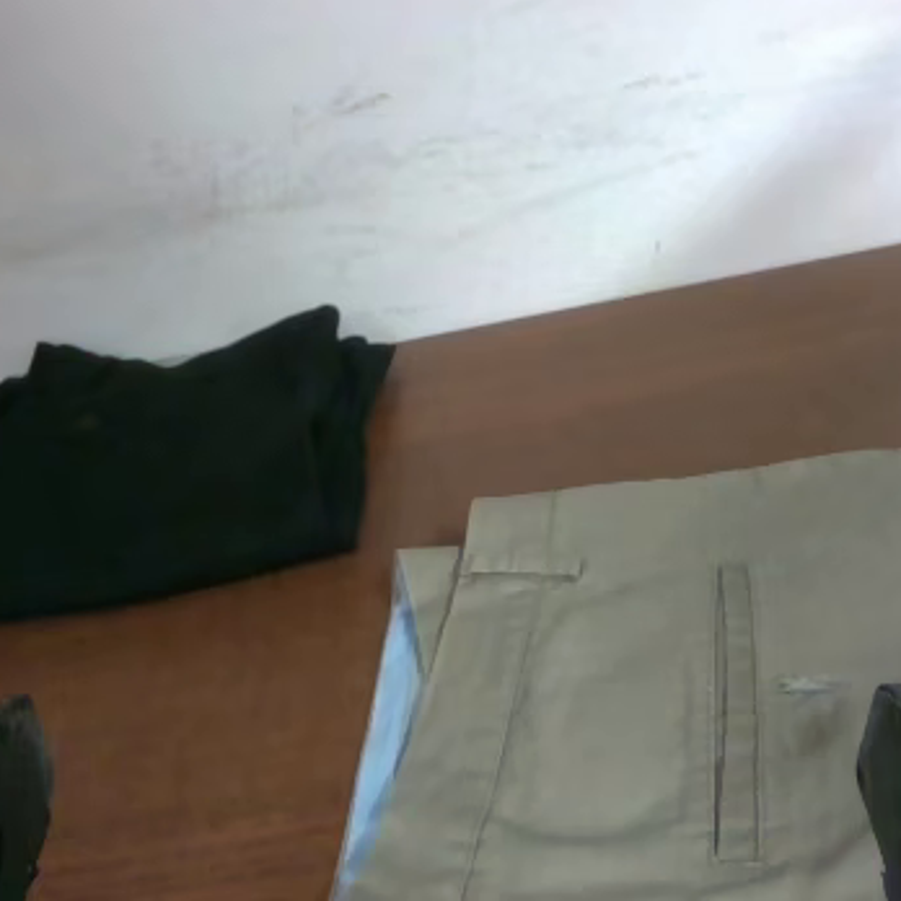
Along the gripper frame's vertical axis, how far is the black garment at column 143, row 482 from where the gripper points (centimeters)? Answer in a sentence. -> In the gripper's frame, the vertical correction needed to align with the black garment at column 143, row 482 is 16.3 centimeters down.
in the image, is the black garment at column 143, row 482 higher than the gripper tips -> Yes.
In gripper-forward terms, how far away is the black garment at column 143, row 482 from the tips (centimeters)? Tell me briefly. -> 35.2 centimeters in the pointing direction.
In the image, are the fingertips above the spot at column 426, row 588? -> No.
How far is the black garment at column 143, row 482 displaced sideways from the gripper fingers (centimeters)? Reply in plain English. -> For the black garment at column 143, row 482: 18.3 centimeters to the left.
